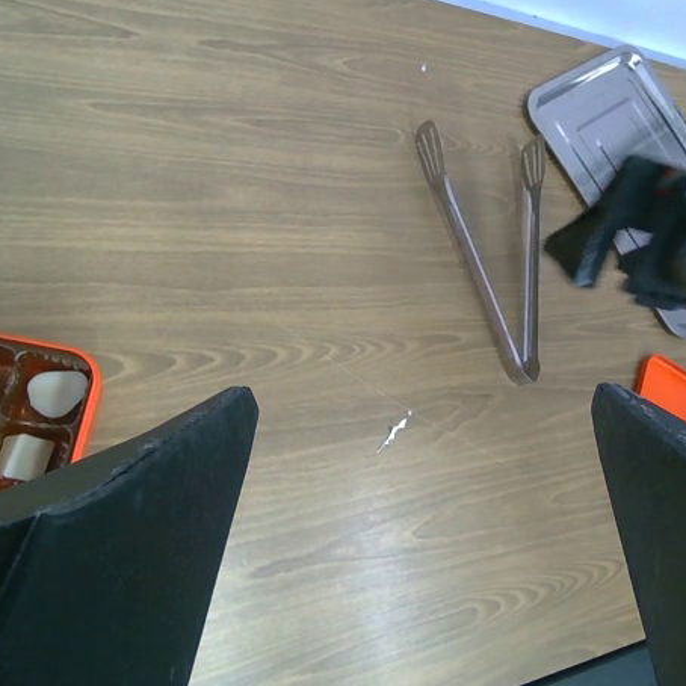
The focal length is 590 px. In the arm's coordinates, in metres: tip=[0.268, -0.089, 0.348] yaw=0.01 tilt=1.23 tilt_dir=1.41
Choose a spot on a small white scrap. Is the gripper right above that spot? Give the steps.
Small white scrap: pixel (24, 452)
Where the gripper would land: (230, 476)
Offset right in the picture ~ -0.129 m
Offset up in the picture ~ 0.008 m
Picture right, in the arm's axes = (cos(yaw), sin(yaw)) = (cos(0.01), sin(0.01)) = (1.000, 0.010)
Picture up, in the arm's axes = (-sin(yaw), cos(yaw)) = (-0.010, 1.000)
Move = offset right * picture right + offset up * picture up = -0.129 * (1.000, 0.010) + 0.008 * (-0.010, 1.000) = (-0.129, 0.007) m
New position = tip + move = (0.268, -0.089) + (-0.129, 0.007) = (0.139, -0.082) m
Distance to move = sqrt((-0.129)**2 + 0.007**2) = 0.129 m
Lined up (within 0.02 m)? 0.129 >= 0.02, so no
